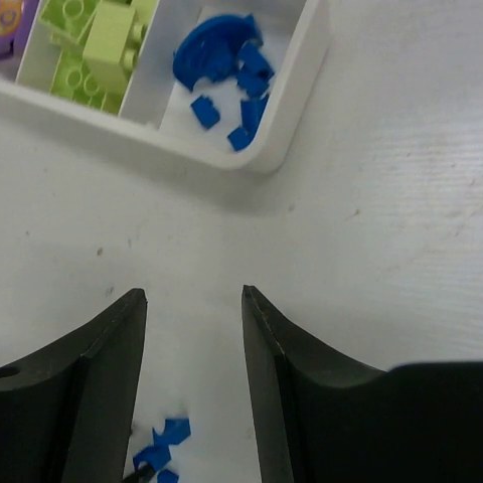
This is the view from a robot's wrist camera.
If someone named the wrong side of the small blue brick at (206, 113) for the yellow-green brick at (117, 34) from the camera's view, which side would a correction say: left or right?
left

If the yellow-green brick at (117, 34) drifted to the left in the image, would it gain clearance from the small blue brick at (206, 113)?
yes

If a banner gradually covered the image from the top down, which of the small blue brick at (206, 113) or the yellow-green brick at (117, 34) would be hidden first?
the yellow-green brick

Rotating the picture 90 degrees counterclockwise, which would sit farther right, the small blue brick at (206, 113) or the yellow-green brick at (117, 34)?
the small blue brick

